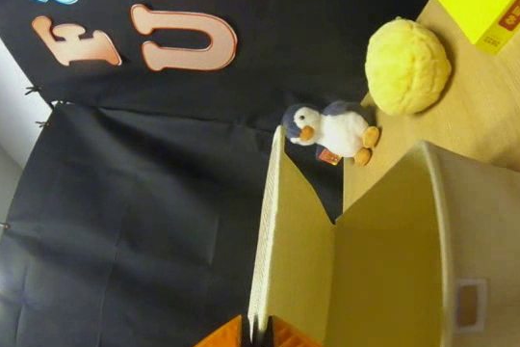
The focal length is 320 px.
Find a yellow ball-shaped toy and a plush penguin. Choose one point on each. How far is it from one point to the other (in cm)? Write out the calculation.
Yellow ball-shaped toy: at (404, 56), depth ≈ 38.6 cm
Plush penguin: at (336, 128), depth ≈ 65.5 cm
Offset in the image plane ≈ 8.4 cm
Depth offset = 65.5 - 38.6 = 26.9 cm
Straight-line distance = √(offset in the image plane² + depth offset²) = √(8.4² + 26.9²) = 28.2 cm
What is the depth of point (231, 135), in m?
1.21
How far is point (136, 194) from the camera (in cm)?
114.3
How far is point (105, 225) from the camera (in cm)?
108.8
